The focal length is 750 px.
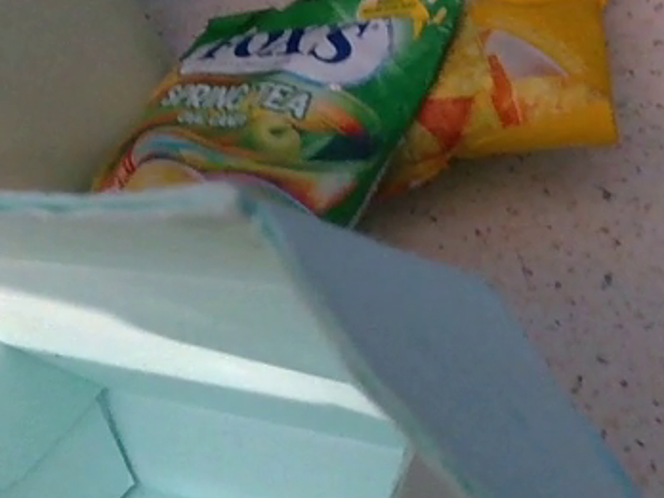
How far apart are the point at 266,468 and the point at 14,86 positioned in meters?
0.16

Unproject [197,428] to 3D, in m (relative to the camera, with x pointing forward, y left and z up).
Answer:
(0.199, 0.036, -0.048)

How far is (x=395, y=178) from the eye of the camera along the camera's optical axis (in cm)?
24.2

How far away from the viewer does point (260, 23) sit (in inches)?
11.81

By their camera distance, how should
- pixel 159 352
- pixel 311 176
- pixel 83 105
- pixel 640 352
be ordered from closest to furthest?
pixel 159 352 < pixel 640 352 < pixel 311 176 < pixel 83 105

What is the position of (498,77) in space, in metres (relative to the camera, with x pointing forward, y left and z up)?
(0.233, -0.052, 0.052)

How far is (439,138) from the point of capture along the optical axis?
0.800 feet

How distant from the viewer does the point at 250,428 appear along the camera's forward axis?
0.619ft

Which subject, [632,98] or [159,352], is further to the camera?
[632,98]

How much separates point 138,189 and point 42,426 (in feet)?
0.31

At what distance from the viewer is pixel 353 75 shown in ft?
0.81

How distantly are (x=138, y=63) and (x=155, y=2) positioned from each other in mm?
90

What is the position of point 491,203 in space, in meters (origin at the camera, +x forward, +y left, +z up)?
(0.251, -0.054, 0.015)

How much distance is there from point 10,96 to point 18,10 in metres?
0.03

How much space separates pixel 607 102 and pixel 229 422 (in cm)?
14.0

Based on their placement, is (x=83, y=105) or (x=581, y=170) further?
(x=83, y=105)

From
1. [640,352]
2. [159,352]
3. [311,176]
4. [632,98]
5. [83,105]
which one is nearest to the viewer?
[159,352]

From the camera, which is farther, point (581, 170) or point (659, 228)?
point (581, 170)

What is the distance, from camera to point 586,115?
0.22 m

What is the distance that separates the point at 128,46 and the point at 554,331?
201 mm

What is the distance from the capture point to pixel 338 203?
8.82 inches

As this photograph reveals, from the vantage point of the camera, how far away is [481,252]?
242mm

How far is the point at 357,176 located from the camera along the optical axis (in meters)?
0.23
